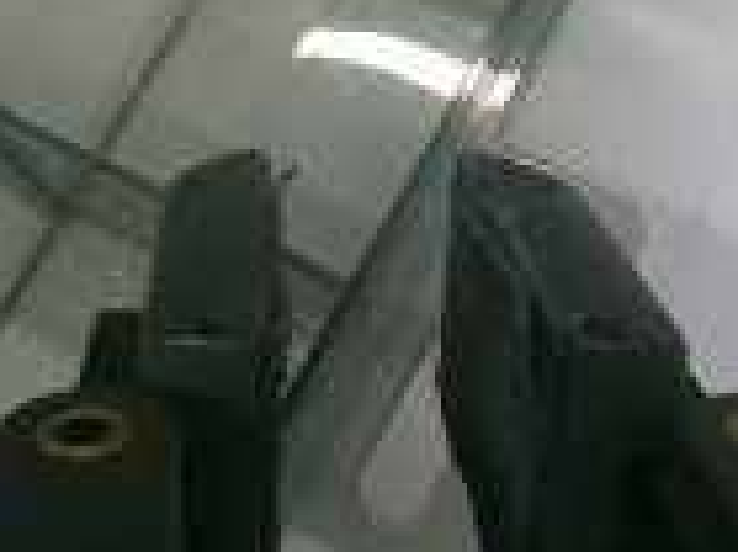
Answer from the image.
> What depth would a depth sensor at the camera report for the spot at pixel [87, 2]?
about 13.2 cm
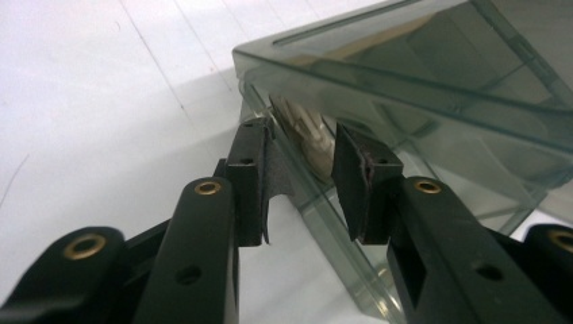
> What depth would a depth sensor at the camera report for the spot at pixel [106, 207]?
about 13.6 cm
